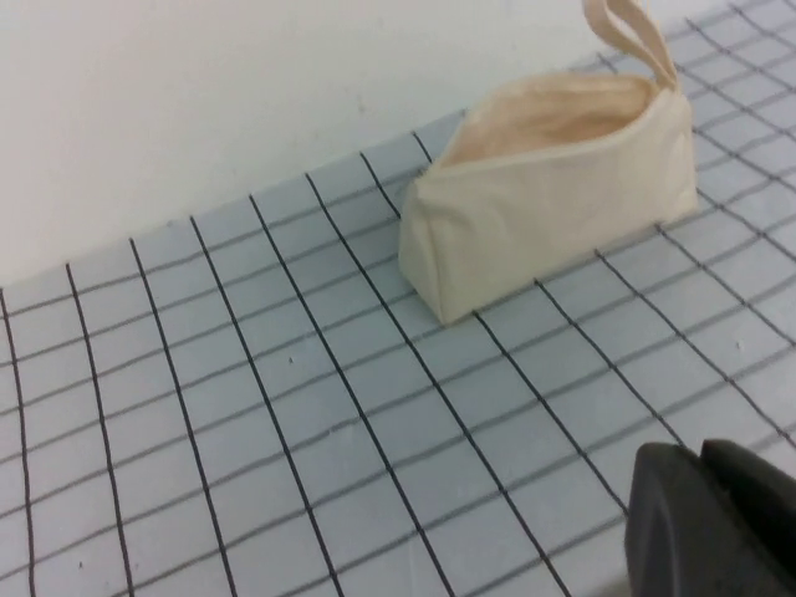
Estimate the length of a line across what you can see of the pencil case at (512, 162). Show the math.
Real size ≈ 18.6 cm
Endpoints: (401, 214), (679, 87)
Apparent size = √((679 − 401)² + (214 − 87)²) = 306 px
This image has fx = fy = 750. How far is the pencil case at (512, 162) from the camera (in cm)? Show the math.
Depth = focal length × real size ÷ apparent size = 750 × 18.6 ÷ 306 = 45.6 cm
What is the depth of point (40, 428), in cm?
47.7
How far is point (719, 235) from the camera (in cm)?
51.3
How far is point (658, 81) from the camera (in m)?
0.471
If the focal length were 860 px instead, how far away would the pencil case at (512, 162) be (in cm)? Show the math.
Depth = focal length × real size ÷ apparent size = 860 × 18.6 ÷ 306 = 52.3 cm
